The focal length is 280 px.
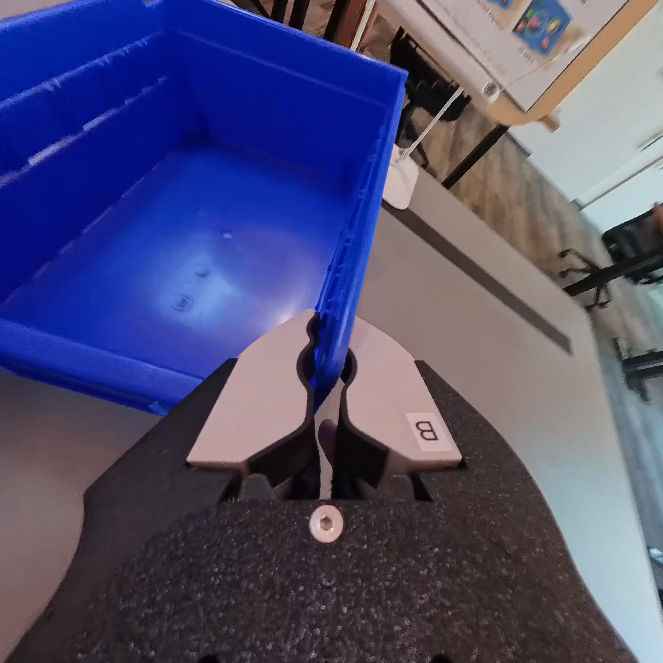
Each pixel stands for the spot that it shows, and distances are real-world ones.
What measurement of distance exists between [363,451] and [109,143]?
280 millimetres

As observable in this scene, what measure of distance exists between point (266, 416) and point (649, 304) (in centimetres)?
555.4

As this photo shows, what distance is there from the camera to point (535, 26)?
28.9 centimetres

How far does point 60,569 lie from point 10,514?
0.124ft

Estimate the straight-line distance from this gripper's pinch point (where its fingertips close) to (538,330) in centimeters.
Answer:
50.7

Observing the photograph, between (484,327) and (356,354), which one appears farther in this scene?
(484,327)

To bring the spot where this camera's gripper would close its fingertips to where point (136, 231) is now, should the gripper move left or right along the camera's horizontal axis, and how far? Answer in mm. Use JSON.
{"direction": "left", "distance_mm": 152}

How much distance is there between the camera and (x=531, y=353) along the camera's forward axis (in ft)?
1.483

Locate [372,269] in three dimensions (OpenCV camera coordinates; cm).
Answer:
(5.2, -7.7, 34.9)

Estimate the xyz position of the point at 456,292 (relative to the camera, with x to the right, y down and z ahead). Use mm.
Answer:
(187, -58, 417)

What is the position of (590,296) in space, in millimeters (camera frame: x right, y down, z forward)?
(2588, -347, 2777)

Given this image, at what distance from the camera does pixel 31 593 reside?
0.443 feet

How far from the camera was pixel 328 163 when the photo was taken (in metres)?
0.295

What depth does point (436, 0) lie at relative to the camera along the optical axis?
290mm

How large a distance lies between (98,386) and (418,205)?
1.596ft

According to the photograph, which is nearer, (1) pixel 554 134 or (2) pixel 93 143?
(2) pixel 93 143

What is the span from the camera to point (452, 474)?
6.2 centimetres

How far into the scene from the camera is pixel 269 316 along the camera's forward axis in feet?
0.695

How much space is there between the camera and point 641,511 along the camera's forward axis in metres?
1.706

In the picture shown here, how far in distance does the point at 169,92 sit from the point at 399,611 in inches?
14.22

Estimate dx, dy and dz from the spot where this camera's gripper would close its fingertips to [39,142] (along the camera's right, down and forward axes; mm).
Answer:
(-174, -105, 23)

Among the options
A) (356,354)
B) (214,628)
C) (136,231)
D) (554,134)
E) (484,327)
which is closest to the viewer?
(214,628)

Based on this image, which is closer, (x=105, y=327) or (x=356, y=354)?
(x=356, y=354)

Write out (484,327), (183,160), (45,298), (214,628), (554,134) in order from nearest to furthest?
(214,628), (45,298), (183,160), (484,327), (554,134)

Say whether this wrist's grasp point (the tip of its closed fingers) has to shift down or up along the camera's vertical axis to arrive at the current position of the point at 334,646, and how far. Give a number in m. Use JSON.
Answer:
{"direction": "down", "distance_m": 0.051}

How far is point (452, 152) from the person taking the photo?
8.426ft

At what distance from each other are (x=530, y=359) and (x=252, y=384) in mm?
496
